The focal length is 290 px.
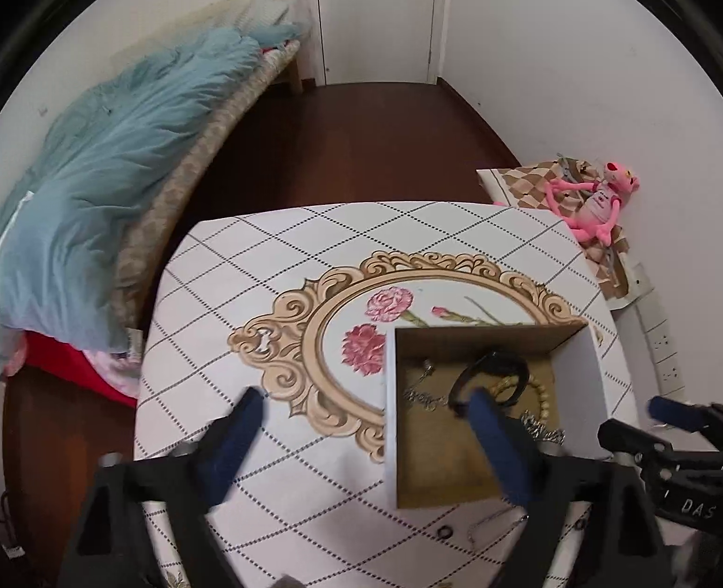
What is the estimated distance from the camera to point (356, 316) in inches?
10.83

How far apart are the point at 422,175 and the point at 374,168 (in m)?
0.204

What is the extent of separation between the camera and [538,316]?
0.882ft

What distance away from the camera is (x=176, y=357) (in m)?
0.253

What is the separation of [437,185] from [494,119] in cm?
61.6

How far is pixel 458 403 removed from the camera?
0.674 feet

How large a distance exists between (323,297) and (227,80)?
29.95 inches

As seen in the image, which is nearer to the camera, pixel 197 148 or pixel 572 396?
pixel 572 396

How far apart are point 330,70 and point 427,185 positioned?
1.472 m

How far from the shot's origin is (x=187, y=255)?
32.5cm

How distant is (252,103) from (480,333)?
1010mm

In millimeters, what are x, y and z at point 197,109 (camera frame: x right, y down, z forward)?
(-372, -428, 479)

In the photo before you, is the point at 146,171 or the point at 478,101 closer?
the point at 146,171

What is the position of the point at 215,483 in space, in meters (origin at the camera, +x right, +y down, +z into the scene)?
(-0.044, 0.055, 0.063)

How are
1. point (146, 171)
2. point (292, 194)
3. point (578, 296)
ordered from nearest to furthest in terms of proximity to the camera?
point (578, 296) < point (146, 171) < point (292, 194)

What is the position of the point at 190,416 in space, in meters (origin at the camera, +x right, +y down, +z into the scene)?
(-0.165, 0.115, 0.222)

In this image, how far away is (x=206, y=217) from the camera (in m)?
1.009

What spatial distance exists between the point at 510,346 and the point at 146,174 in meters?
0.568

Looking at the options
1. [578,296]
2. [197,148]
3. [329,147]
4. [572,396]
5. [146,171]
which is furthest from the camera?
[329,147]

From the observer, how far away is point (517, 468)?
0.213 ft

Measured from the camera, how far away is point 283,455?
20.7cm

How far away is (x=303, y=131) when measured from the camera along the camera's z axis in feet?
4.411
